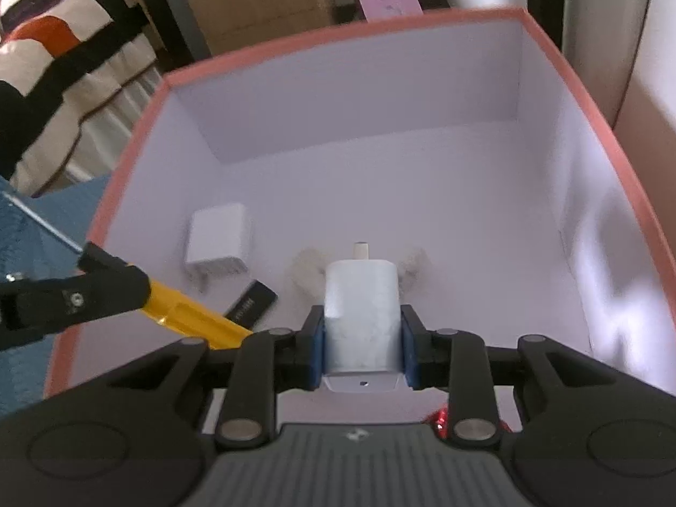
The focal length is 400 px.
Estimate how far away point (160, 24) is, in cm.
27.2
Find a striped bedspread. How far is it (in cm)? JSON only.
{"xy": [51, 40], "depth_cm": 54.8}
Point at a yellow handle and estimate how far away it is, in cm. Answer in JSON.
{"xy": [168, 308], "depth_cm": 16.5}
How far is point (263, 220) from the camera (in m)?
0.334
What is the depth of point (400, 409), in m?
0.228
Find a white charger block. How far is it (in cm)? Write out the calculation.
Position in the image: (219, 239)
Opposite edges: (214, 276), (225, 204)
Size in the image = √((225 - 214)² + (276 - 204)²) = 73 px
True size ≈ 5.8 cm
Distance = focal length × true size / size in the image = 400 × 5.8 / 73 = 31.8 cm
